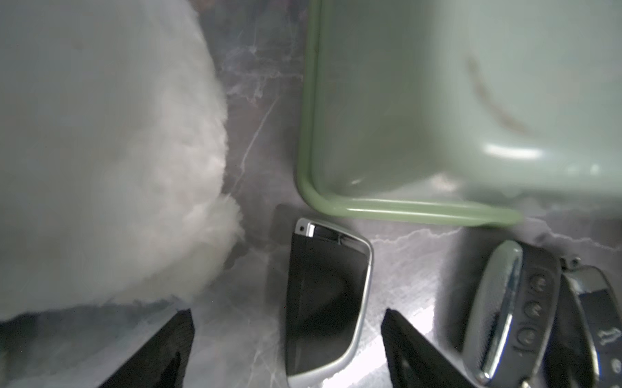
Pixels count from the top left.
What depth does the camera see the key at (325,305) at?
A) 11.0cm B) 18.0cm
A)
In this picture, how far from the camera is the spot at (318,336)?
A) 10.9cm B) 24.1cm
A)
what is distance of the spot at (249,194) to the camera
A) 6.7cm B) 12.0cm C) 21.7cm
B)
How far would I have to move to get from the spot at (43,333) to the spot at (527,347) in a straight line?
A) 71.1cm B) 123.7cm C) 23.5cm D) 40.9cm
C)
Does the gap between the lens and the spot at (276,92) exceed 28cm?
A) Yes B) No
B)
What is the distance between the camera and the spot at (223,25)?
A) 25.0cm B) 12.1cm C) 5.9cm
B)
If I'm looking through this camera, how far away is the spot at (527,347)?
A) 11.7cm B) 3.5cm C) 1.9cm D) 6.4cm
A)
